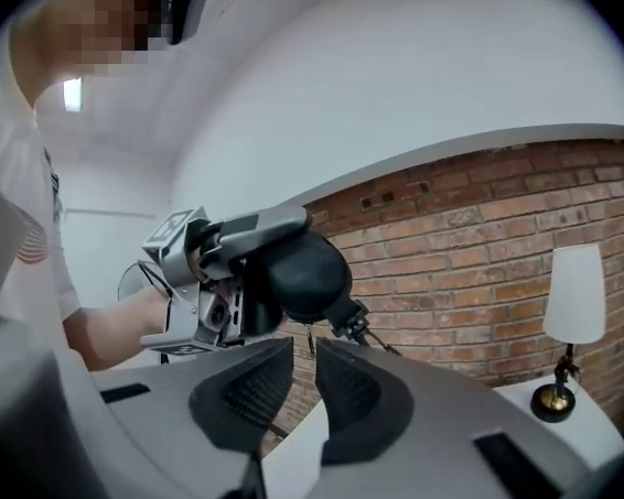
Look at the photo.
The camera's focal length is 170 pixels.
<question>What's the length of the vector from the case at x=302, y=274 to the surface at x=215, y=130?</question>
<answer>1576mm</answer>
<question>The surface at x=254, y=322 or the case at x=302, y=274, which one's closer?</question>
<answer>the case at x=302, y=274</answer>
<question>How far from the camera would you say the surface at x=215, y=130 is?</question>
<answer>1076mm</answer>
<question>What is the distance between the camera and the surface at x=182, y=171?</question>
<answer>1639mm</answer>
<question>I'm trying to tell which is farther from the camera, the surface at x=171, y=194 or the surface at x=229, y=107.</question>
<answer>the surface at x=171, y=194</answer>
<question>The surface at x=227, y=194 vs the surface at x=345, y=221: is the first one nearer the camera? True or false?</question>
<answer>false</answer>
